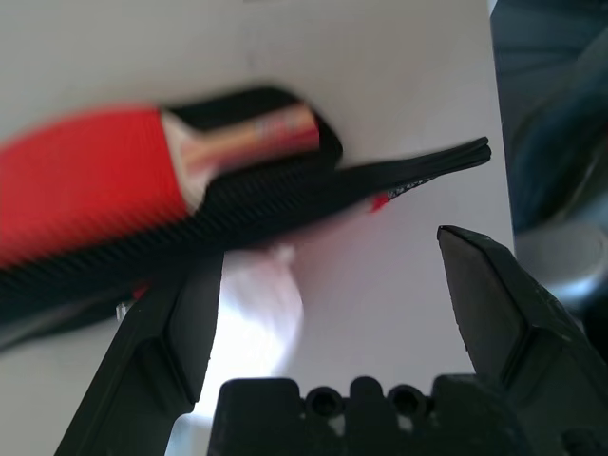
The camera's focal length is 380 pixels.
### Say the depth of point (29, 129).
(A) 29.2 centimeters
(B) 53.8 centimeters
(A)

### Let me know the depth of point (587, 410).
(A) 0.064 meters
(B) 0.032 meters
(A)

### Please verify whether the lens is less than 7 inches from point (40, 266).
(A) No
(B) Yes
(A)

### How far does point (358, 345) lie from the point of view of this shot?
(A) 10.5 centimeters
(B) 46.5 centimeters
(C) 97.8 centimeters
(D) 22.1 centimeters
(D)

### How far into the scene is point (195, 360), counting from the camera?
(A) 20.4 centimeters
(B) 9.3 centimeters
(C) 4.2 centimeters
(B)

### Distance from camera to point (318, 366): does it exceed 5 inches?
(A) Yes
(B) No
(A)

